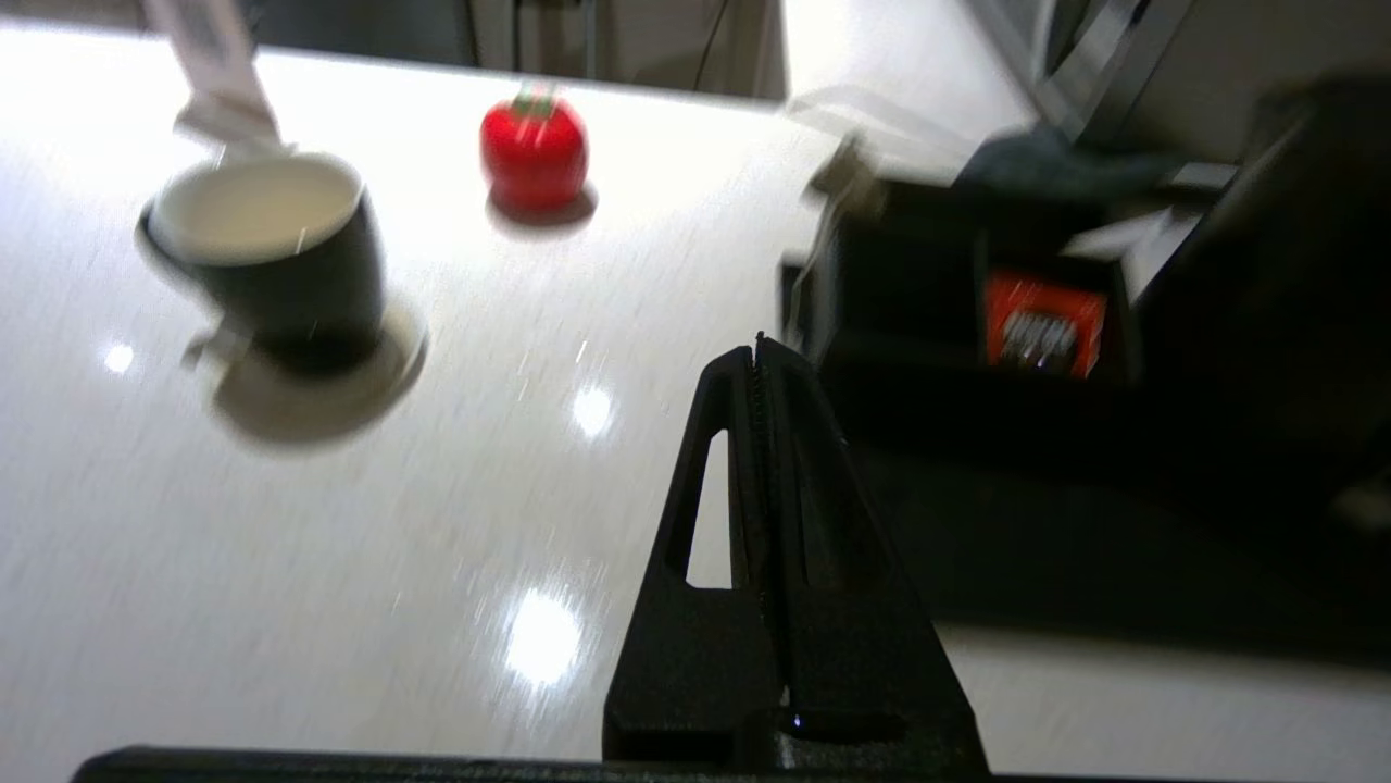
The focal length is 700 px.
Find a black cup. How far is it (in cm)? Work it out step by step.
Position in the image: (258, 230)
Edges: (248, 159), (272, 359)
Apparent size = √((272 - 248)² + (359 - 159)²) = 201 px
Actual size ≈ 10.2 cm
Depth = focal length · actual size / apparent size = 700 · 10.2 / 201 = 35.5 cm
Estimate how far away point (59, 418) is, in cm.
35.2
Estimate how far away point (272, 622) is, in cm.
29.1
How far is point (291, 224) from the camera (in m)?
0.358
